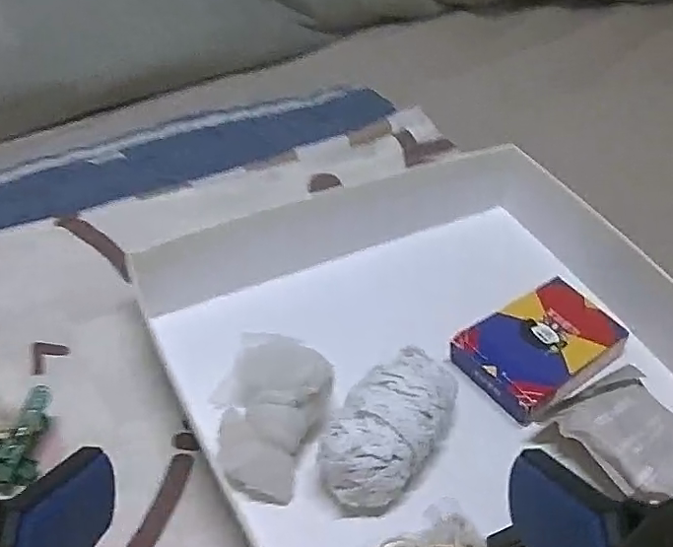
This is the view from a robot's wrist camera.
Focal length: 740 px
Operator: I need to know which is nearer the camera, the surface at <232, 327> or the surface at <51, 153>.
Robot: The surface at <232, 327>
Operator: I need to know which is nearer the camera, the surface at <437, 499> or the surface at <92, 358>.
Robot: The surface at <437, 499>
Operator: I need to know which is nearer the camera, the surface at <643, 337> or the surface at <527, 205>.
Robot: The surface at <643, 337>
